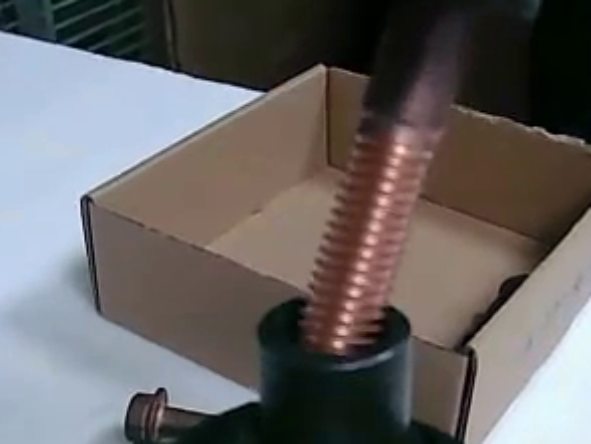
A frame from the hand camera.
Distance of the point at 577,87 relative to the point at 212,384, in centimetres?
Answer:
I get 88.3 cm.
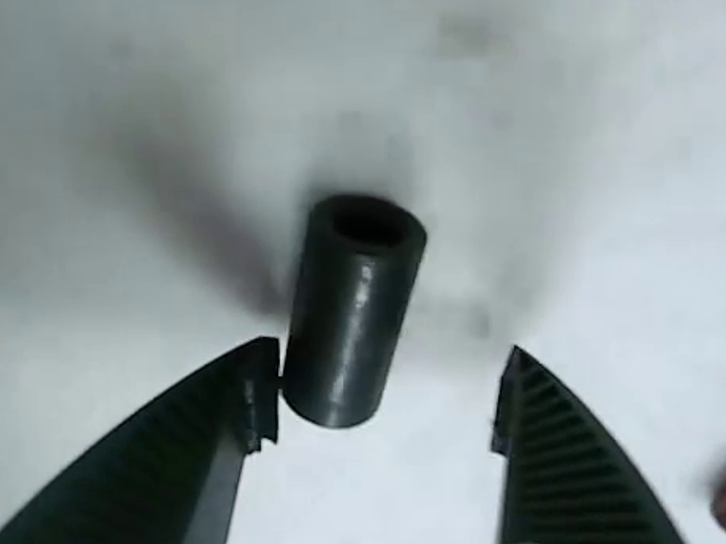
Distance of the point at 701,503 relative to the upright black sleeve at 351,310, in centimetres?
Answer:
I get 10.8 cm.
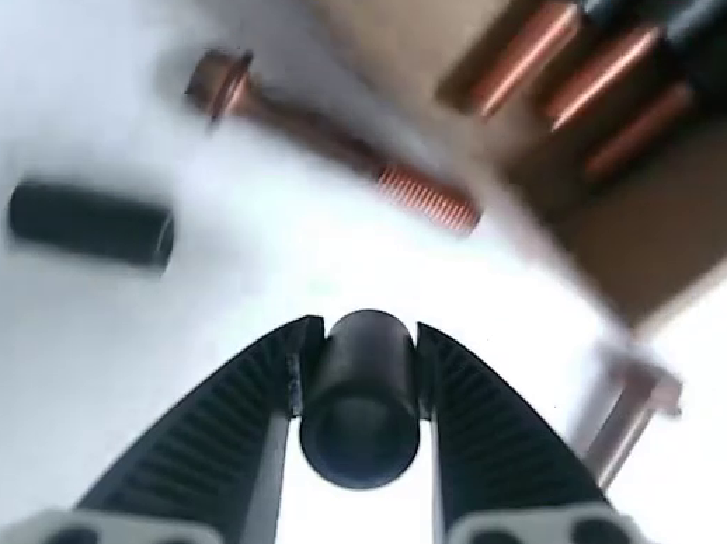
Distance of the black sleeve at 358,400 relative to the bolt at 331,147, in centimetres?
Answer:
I get 6.7 cm.
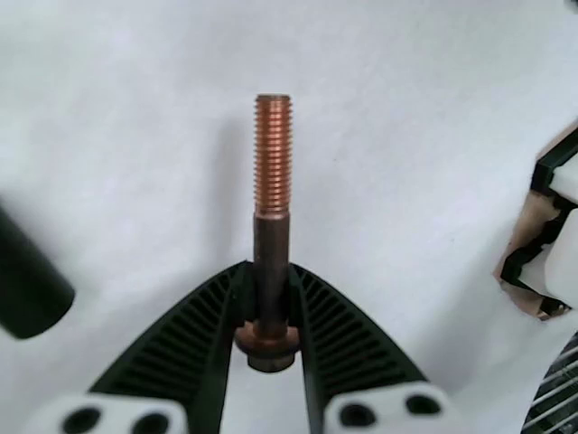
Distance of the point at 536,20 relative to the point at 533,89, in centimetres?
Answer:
I get 2.8 cm.
